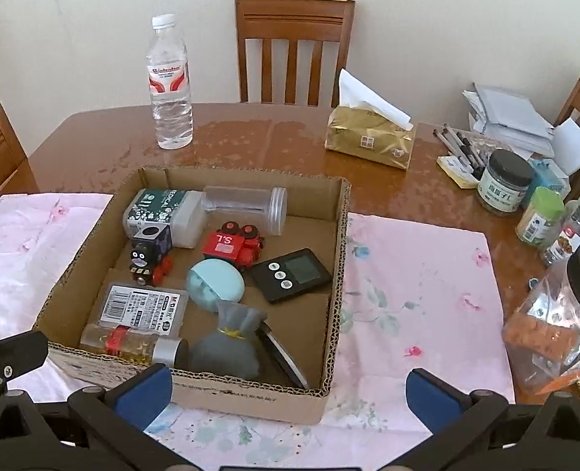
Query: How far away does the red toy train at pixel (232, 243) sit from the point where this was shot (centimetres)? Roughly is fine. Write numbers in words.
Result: Thirty-six centimetres
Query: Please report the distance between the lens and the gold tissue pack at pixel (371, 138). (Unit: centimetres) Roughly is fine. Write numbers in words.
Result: Fifty-two centimetres
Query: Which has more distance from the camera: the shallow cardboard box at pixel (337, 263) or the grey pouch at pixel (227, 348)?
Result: The shallow cardboard box
